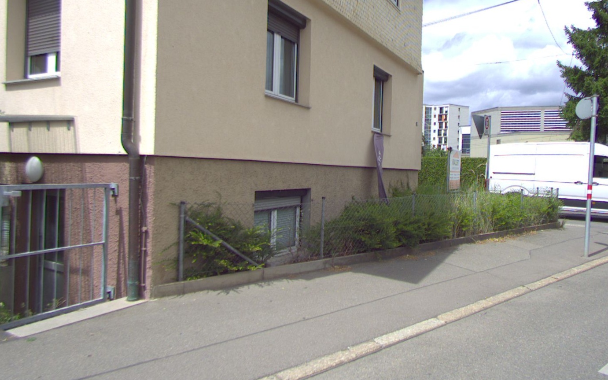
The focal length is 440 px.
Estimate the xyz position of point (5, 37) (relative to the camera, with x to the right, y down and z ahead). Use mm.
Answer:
(-3896, -1926, 5852)

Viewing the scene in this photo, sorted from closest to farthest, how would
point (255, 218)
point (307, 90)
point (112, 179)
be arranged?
1. point (112, 179)
2. point (255, 218)
3. point (307, 90)

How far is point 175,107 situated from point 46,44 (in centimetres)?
247

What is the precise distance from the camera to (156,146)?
4.50 meters

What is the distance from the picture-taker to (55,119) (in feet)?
17.4

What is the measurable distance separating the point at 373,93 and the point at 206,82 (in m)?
5.58

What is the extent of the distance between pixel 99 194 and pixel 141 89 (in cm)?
128

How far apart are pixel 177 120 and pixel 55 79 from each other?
70.0 inches

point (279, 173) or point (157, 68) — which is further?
point (279, 173)

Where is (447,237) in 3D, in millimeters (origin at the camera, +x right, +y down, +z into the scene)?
(2608, 832, 7842)

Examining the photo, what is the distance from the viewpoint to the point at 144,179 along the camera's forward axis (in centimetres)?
459

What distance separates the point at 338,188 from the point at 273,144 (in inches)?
89.0

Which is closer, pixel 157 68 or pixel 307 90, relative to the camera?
pixel 157 68

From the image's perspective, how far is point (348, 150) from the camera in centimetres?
825

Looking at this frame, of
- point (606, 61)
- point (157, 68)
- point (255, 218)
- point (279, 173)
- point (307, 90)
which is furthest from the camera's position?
point (606, 61)

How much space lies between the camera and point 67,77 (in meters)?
5.17

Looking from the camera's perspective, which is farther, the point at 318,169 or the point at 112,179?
the point at 318,169

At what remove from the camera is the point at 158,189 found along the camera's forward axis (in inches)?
180

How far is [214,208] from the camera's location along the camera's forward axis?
5226mm

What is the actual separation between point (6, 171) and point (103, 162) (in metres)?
2.03

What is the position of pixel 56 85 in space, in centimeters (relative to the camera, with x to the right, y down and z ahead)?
(-291, -119, 528)

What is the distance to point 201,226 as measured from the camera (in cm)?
498

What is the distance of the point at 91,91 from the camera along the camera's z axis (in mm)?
4957
